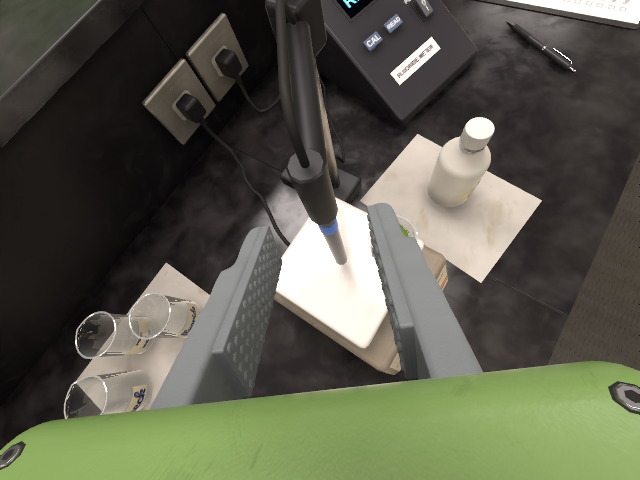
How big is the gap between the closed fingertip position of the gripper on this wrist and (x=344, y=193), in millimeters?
260

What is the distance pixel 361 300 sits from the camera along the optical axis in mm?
270

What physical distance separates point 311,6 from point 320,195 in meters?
0.135

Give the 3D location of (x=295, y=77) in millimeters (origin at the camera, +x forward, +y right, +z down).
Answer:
(166, -14, -94)

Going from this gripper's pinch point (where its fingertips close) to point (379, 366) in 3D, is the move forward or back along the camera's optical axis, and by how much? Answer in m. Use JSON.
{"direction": "forward", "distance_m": 0.137}

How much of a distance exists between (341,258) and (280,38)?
172mm

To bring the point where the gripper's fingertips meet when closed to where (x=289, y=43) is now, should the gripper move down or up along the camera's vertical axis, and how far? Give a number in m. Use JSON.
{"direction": "up", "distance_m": 0.114}

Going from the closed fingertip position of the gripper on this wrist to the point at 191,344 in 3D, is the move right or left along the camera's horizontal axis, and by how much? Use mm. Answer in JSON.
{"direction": "left", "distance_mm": 36}

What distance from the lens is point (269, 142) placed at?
48.0cm

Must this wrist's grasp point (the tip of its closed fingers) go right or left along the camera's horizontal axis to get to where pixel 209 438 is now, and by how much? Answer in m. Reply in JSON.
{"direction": "left", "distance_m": 0.018}

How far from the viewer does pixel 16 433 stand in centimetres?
39.2

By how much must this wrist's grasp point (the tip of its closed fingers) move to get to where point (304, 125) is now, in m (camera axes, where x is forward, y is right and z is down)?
(0.007, -0.009, -0.053)

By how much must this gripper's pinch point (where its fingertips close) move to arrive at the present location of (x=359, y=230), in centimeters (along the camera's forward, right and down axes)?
(14.6, 3.9, -0.2)

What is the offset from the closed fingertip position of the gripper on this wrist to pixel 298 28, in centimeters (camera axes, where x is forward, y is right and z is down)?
(3.2, -1.5, -12.3)

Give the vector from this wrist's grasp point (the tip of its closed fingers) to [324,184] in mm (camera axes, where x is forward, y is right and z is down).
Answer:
(-16, 1, -17)

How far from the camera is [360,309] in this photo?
0.267 m

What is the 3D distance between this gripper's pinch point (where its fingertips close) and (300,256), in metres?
0.152

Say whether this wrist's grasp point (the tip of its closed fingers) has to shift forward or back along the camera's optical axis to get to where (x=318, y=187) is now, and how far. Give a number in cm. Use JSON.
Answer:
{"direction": "back", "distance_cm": 1.8}

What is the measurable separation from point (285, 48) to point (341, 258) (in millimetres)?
170

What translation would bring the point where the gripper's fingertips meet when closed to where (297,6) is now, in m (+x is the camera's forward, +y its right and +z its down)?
(0.028, -0.015, -0.134)
